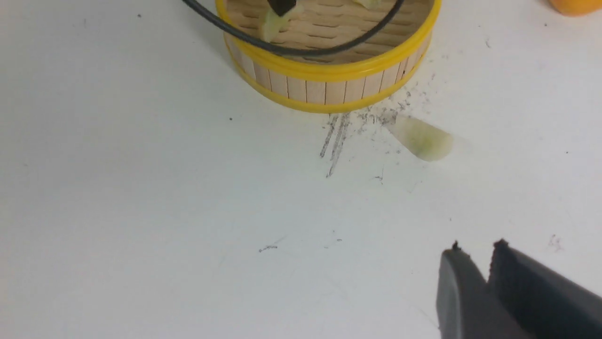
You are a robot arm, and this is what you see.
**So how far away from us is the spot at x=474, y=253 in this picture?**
15 inches.

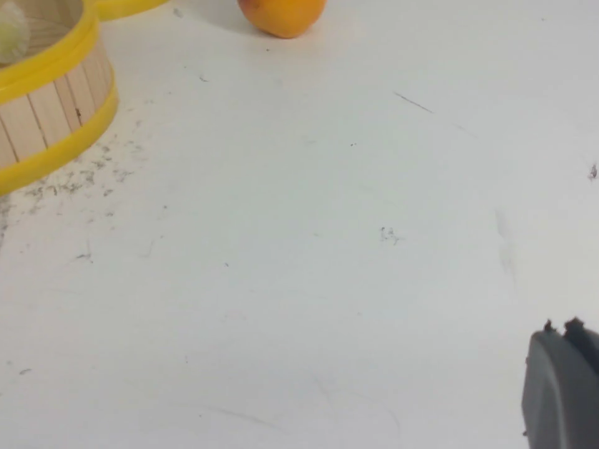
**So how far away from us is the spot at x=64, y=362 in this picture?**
10 inches.

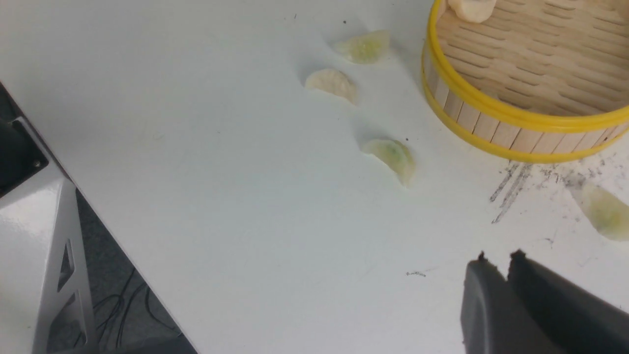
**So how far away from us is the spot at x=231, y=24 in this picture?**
22 inches.

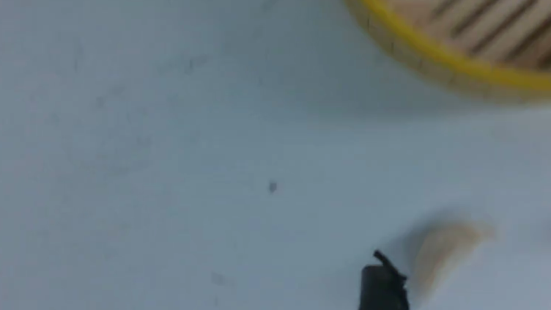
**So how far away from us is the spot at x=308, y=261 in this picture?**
14 inches.

